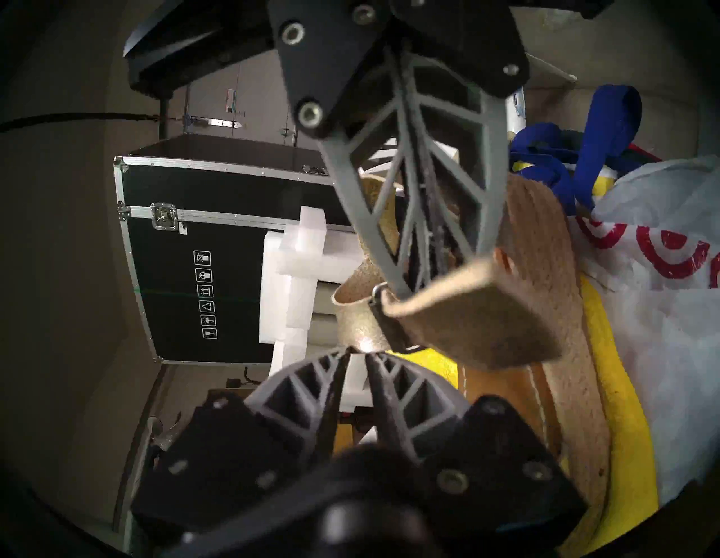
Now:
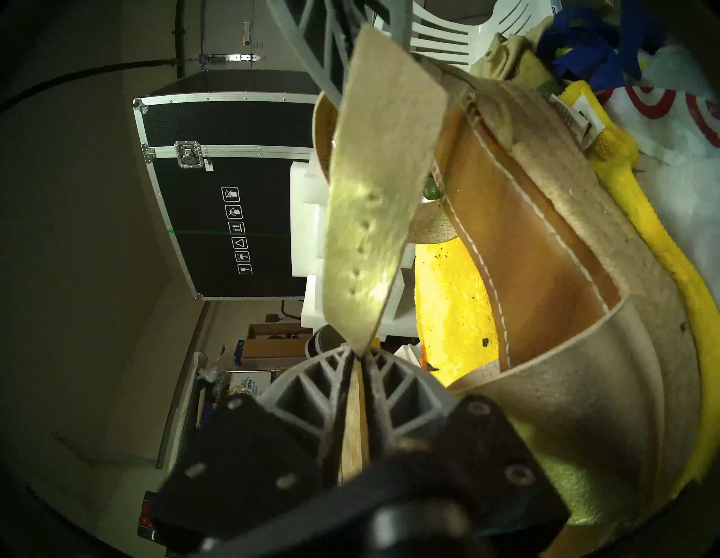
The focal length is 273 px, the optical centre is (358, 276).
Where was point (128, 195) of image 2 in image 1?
[96, 245]
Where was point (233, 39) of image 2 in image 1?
[217, 104]
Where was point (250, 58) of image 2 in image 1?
[232, 124]
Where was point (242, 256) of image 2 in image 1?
[208, 319]
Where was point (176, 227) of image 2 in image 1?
[142, 286]
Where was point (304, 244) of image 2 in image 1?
[273, 311]
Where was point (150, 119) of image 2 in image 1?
[130, 179]
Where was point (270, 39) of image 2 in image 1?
[252, 109]
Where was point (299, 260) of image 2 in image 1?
[267, 327]
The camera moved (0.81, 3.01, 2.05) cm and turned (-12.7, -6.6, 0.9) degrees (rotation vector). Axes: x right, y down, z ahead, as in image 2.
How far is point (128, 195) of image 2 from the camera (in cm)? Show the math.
Same point in image 1: (96, 245)
Lens distortion: too large to triangulate
Depth ≈ 252.0 cm
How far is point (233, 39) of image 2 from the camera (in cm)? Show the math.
Same point in image 1: (217, 104)
Lens distortion: too large to triangulate
Depth ≈ 206.5 cm
